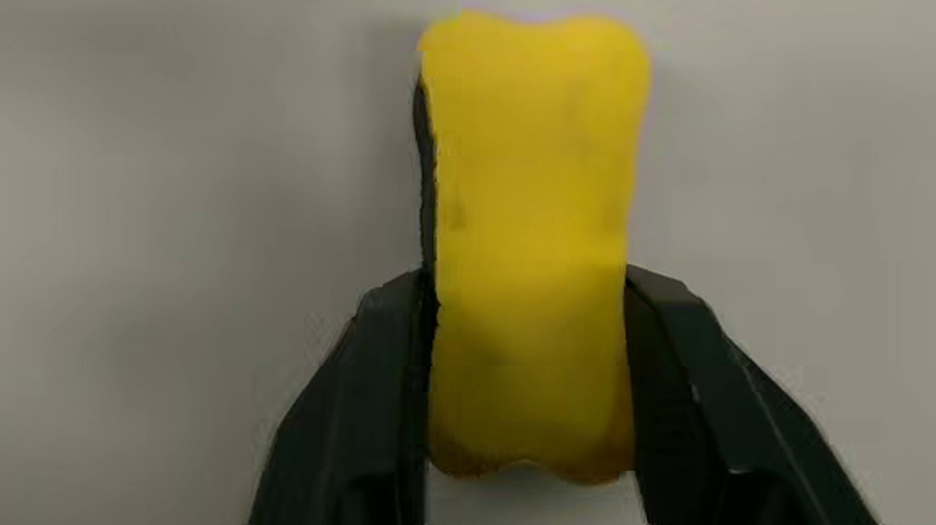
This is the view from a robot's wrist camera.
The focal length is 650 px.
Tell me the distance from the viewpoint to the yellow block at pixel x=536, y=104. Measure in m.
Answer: 0.094 meters
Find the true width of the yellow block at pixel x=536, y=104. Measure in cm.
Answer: 2.7 centimeters
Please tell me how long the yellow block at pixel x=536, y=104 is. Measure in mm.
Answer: 64 millimeters
